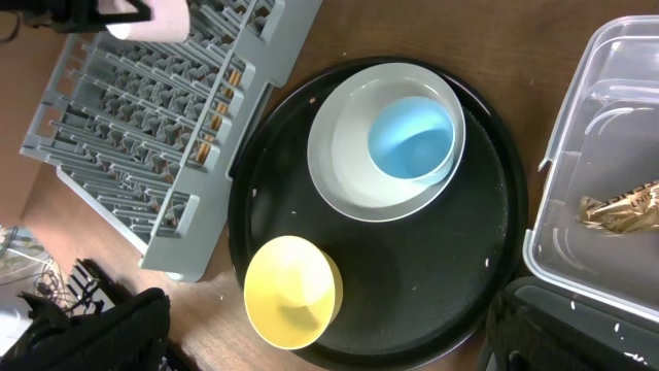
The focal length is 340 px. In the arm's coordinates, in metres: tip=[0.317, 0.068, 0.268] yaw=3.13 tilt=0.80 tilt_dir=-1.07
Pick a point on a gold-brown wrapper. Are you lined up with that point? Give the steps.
Gold-brown wrapper: pixel (623, 207)
Spot straight below the gripper: (453, 281)
Gap right in the picture ≈ 0.138 m
Gap up in the picture ≈ 0.059 m
Picture right, in the arm's axes = (cos(yaw), sin(yaw)) = (cos(3.13), sin(3.13)) = (-1.000, 0.012)
Picture up, in the arm's axes = (-sin(yaw), cos(yaw)) = (-0.012, -1.000)
Move = gap right × picture right + gap up × picture up = 0.138 × (-1.000, 0.012) + 0.059 × (-0.012, -1.000) = (-0.139, -0.057) m
New position = tip + move = (0.317, 0.068) + (-0.139, -0.057) = (0.178, 0.011) m
Length of the move = √((-0.139)² + (-0.057)²) = 0.150 m
Lined up (within 0.02 m)? 0.150 ≥ 0.02, so no
